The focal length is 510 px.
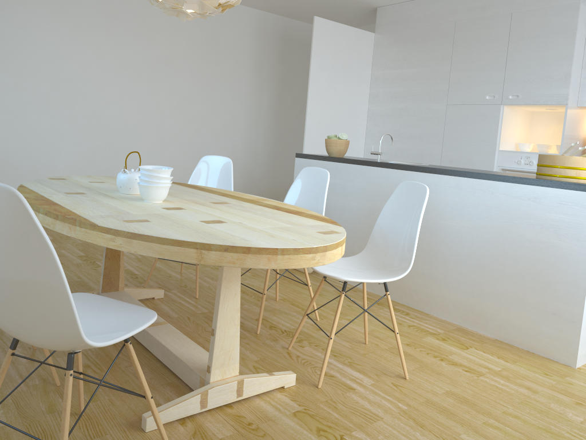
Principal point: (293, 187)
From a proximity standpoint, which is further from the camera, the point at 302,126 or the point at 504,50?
the point at 302,126

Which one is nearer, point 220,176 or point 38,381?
point 38,381

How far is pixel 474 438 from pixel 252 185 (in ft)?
17.0

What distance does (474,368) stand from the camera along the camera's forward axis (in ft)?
8.25

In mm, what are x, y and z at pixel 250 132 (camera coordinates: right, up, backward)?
(-566, 734, -6721)

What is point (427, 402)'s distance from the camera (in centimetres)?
214

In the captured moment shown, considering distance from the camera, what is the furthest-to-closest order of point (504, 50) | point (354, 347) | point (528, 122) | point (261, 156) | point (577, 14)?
point (261, 156) → point (528, 122) → point (504, 50) → point (577, 14) → point (354, 347)

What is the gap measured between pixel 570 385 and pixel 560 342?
1.01ft

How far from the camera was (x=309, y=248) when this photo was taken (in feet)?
5.20

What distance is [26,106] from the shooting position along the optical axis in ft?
16.4

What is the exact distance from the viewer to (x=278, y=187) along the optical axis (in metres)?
7.13

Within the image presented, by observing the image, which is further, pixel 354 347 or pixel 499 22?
pixel 499 22

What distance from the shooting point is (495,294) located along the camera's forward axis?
295 centimetres

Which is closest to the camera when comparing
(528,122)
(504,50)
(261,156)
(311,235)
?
(311,235)

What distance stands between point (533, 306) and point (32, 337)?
2.49m

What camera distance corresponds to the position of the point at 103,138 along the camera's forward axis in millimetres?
5525

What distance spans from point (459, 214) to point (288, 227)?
162cm

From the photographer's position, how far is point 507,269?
2.90m

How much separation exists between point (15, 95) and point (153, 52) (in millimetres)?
1519

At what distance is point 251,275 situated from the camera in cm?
388

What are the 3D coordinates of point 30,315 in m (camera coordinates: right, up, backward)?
(-0.67, -0.32, -1.29)

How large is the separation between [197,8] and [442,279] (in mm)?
2175

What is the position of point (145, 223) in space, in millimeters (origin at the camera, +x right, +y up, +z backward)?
(-512, -123, -1753)
